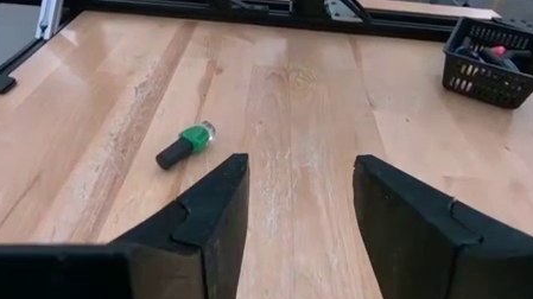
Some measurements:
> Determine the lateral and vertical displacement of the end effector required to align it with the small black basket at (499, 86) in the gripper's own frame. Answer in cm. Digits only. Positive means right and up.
(26.2, -8.2)
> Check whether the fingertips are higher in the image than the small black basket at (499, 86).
no
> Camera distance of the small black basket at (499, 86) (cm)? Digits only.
44.2
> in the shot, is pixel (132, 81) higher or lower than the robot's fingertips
higher
